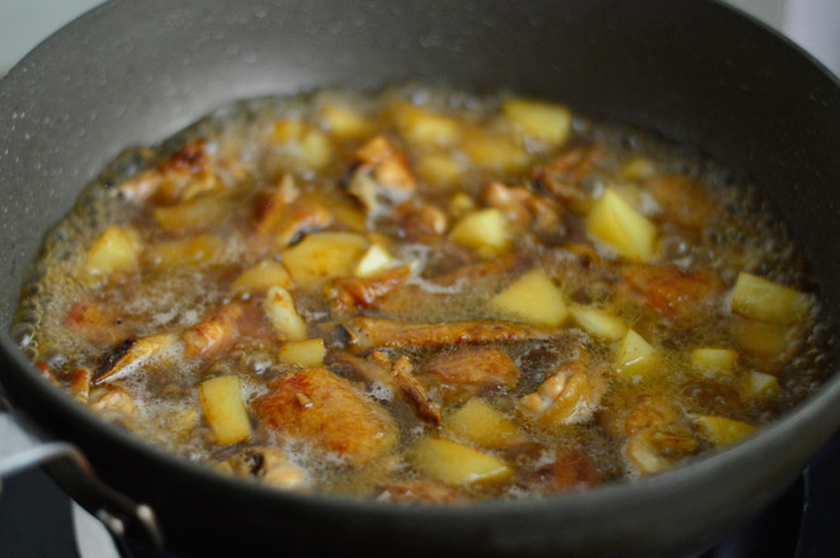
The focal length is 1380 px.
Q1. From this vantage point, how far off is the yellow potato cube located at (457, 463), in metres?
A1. 0.446

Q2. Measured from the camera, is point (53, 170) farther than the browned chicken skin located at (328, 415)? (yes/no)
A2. Yes.

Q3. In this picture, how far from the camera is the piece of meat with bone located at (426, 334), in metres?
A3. 0.502

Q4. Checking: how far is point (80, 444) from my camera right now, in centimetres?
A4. 38.6

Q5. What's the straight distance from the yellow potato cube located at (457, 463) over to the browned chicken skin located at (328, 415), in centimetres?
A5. 4.6

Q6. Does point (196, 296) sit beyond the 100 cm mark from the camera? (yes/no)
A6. No.

